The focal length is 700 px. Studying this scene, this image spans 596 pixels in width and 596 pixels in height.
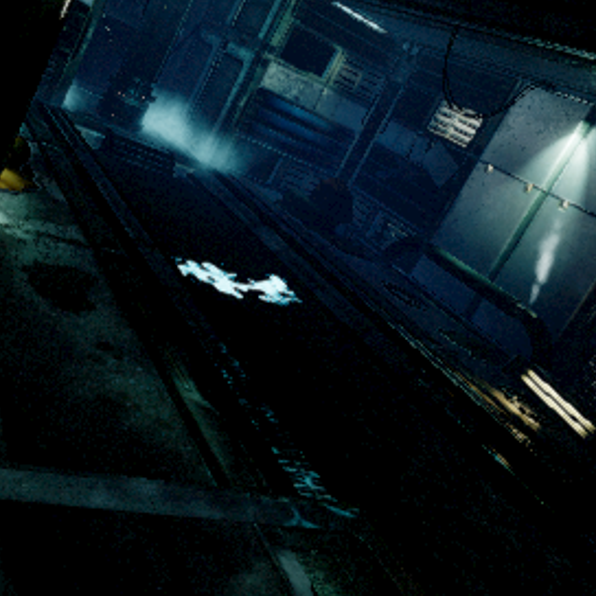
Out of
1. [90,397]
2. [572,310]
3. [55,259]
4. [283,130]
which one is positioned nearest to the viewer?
[90,397]

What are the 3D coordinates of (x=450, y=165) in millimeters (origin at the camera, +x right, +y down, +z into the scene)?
(2995, -2772, 14718)

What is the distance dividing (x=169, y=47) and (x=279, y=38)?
12.6ft

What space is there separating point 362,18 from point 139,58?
507 centimetres

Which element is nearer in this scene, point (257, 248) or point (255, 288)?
point (255, 288)

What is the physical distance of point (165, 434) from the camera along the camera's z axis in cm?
486

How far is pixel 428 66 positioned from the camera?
16.0 meters

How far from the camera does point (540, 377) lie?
1082 cm

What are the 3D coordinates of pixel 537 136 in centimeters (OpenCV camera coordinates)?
(427, -302, 1338)

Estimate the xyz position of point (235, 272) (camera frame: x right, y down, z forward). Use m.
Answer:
(-1.10, -0.46, 11.70)

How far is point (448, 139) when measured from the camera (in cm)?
1497

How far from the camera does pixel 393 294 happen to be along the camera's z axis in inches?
494

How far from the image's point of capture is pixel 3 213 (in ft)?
22.3

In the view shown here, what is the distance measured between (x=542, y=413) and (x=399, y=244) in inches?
205

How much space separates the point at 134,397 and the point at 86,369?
0.41 meters

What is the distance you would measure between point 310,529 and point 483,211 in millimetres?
10396

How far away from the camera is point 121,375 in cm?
523

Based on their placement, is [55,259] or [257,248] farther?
[257,248]

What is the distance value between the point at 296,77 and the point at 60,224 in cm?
926

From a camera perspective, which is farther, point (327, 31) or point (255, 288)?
point (327, 31)

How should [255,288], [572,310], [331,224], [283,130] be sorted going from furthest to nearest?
[283,130], [331,224], [572,310], [255,288]

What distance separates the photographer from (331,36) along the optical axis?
1527cm

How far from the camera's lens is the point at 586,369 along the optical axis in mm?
11947
